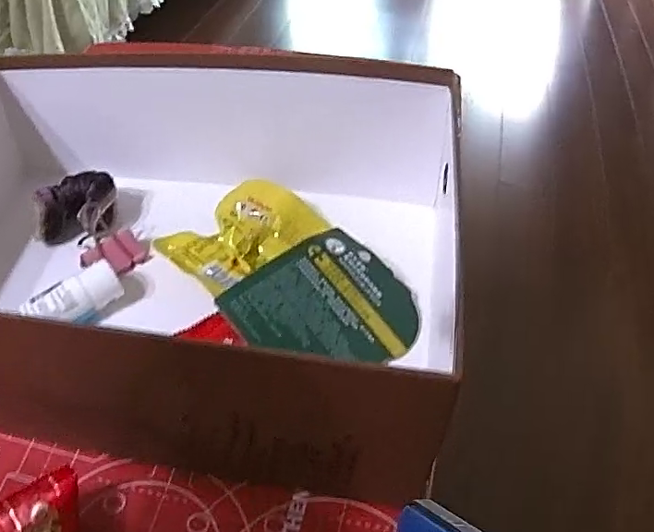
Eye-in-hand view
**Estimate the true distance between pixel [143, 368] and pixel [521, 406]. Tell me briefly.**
The distance from pixel [143, 368] to pixel [521, 406] is 104.7 centimetres.

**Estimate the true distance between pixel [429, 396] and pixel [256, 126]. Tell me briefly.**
The distance from pixel [429, 396] to pixel [256, 126] is 27.5 centimetres.

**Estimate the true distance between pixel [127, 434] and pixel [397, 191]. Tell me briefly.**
The distance from pixel [127, 434] to pixel [397, 191] is 26.9 centimetres.

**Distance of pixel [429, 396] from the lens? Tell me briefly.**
The z-distance from the camera to pixel [429, 396] is 27.2 centimetres.

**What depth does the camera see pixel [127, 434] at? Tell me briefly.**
Pixel [127, 434] lies at roughly 33.8 centimetres from the camera.

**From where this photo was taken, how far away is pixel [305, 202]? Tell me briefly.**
Pixel [305, 202] appears at a camera distance of 49.0 centimetres.

